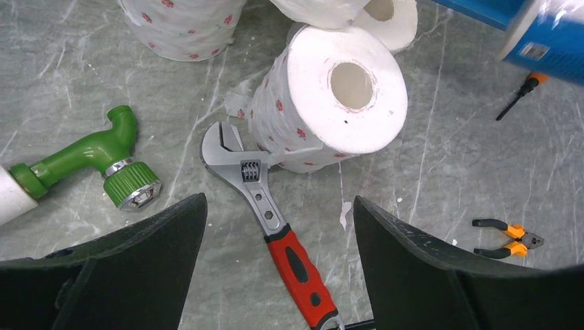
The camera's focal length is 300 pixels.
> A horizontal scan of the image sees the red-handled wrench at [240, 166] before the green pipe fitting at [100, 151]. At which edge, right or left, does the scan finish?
Left.
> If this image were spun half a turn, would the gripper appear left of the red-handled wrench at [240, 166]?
Yes.
